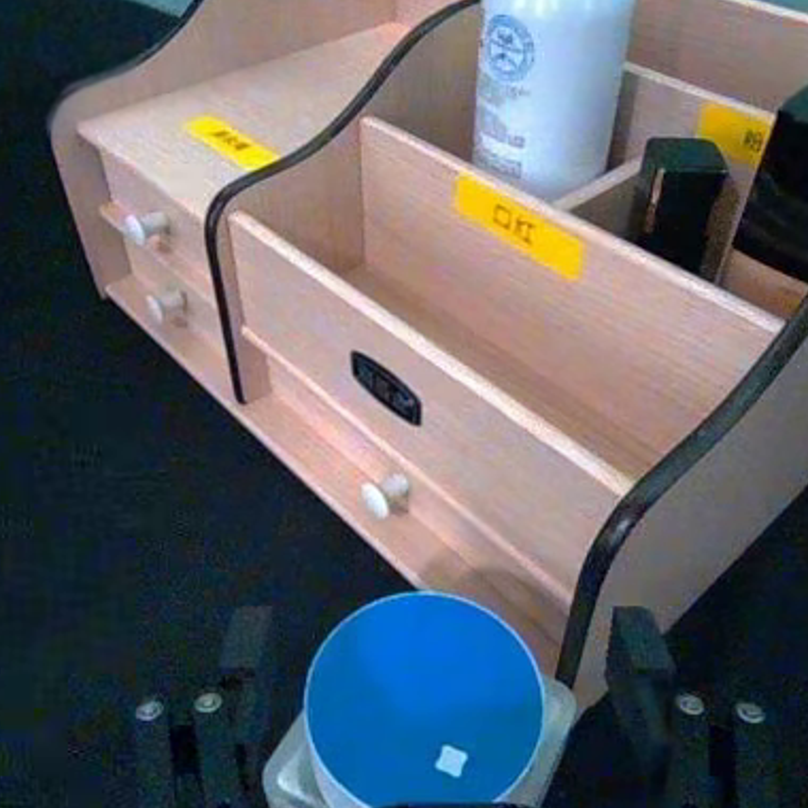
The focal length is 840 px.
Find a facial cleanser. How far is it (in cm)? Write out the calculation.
Pixel: (558, 37)
Opposite edges: (481, 19), (629, 31)
Size in pixels = sqrt((629 - 481)**2 + (31 - 19)**2) = 148 px
True size ~ 4.2 cm
Depth = focal length * true size / size in pixels = 840 * 4.2 / 148 = 23.8 cm
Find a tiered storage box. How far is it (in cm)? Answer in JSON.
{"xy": [368, 305], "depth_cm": 23.3}
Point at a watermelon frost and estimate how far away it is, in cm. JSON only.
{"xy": [428, 698], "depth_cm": 16.5}
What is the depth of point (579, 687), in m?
0.214
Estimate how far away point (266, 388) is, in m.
0.327
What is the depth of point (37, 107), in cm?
54.3
